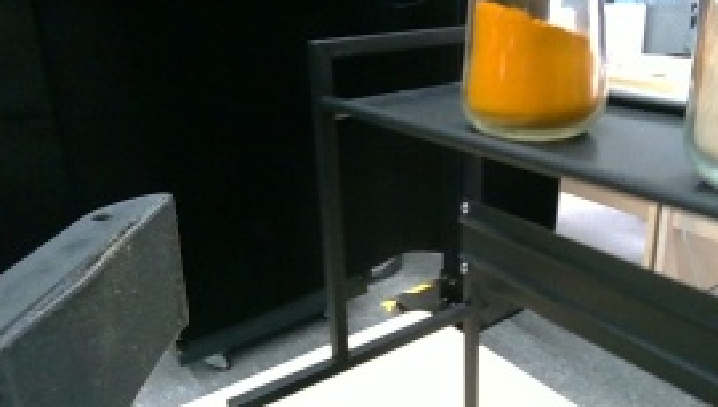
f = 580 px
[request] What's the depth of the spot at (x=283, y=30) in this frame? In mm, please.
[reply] Its depth is about 1449 mm.
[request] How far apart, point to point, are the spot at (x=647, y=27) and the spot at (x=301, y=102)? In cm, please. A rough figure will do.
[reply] Around 171 cm.
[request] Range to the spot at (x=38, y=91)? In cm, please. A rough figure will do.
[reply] Somewhere near 119 cm.
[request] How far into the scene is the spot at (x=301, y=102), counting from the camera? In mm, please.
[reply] Around 1519 mm.
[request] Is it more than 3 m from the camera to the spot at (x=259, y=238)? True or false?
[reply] false
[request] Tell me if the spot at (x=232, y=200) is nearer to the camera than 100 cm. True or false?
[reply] false
